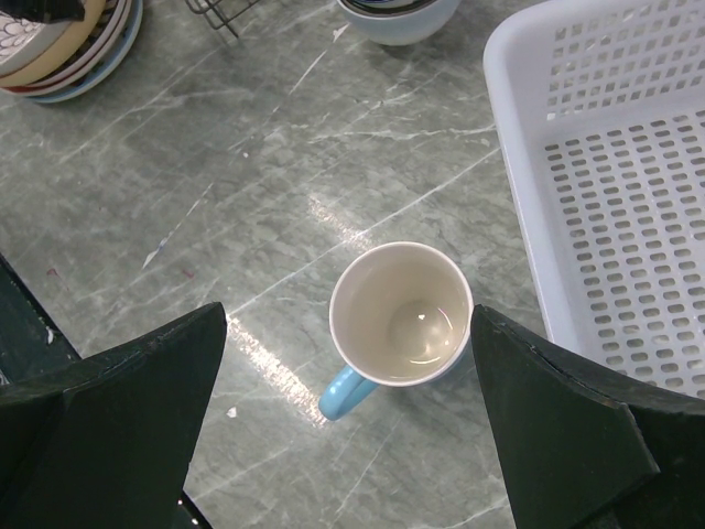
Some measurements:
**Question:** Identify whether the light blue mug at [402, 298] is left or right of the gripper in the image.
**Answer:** Right

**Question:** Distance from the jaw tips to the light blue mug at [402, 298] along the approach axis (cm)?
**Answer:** 10.2 centimeters

